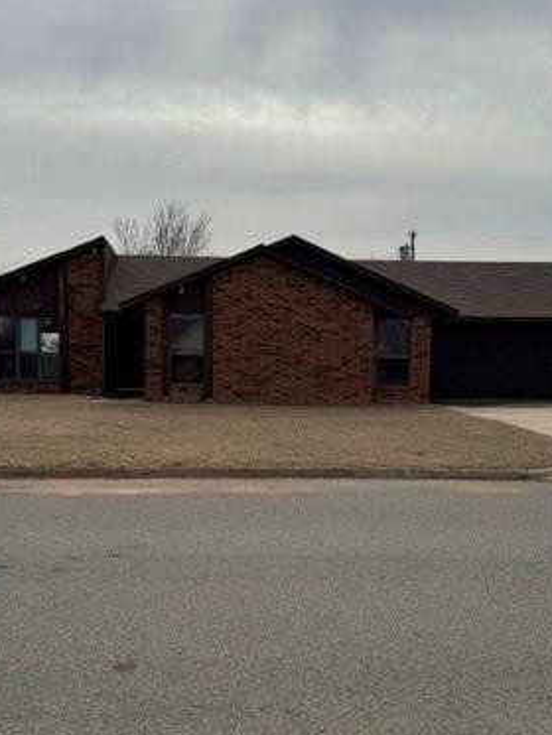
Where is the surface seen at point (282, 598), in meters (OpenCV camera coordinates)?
(0.04, 1.44, 5.76)

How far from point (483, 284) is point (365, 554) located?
2397 centimetres

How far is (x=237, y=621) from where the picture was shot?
5214 millimetres

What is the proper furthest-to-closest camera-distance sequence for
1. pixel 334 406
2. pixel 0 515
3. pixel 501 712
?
pixel 334 406, pixel 0 515, pixel 501 712

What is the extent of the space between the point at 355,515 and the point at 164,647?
446 centimetres

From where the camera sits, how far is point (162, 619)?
5.24 metres

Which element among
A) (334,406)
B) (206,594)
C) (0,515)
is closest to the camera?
(206,594)

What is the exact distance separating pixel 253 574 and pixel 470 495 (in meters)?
4.70

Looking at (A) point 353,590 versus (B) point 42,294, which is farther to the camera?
(B) point 42,294

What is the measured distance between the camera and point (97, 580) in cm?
620

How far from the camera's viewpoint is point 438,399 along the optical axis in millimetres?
27809

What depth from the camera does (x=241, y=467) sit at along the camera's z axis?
461 inches

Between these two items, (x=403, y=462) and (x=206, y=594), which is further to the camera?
(x=403, y=462)

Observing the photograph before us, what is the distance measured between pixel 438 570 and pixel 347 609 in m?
1.32

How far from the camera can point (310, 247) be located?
25304 millimetres

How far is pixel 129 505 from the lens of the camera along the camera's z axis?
9.47m

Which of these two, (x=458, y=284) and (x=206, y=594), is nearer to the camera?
(x=206, y=594)

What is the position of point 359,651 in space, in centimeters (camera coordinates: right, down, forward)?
(43, 146, 474)

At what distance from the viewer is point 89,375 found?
2815 centimetres

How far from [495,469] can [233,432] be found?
5083 mm

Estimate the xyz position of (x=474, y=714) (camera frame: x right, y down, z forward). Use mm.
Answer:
(846, 1479, 3909)

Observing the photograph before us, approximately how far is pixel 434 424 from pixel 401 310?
7476 mm

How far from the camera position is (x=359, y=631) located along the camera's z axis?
16.6 feet
